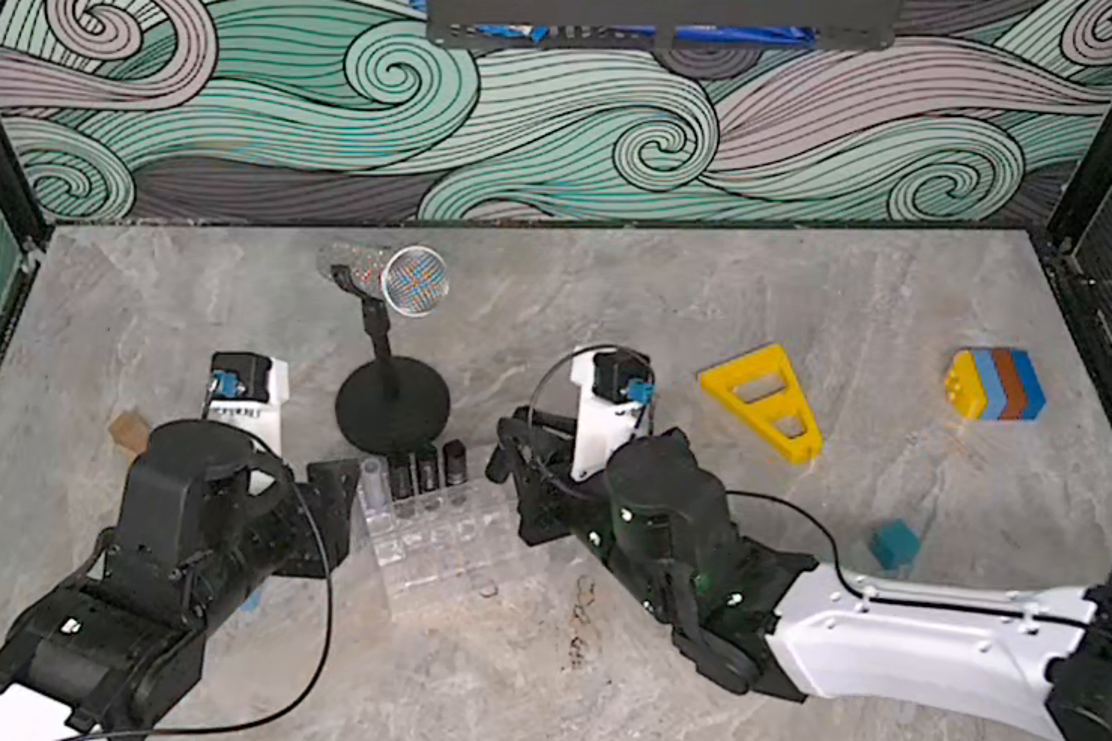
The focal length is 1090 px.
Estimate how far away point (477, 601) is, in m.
0.946
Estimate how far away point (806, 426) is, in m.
1.053
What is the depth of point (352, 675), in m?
0.906
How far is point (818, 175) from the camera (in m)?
1.236
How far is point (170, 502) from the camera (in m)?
0.555
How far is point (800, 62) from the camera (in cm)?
112.7
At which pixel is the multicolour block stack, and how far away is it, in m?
(977, 382), 1.065 m
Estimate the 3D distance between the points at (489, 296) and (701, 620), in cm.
57.0
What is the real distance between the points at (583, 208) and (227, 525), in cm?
76.0
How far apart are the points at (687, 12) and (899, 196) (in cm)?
46.8
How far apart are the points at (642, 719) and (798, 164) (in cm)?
64.2
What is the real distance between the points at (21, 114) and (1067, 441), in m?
1.113
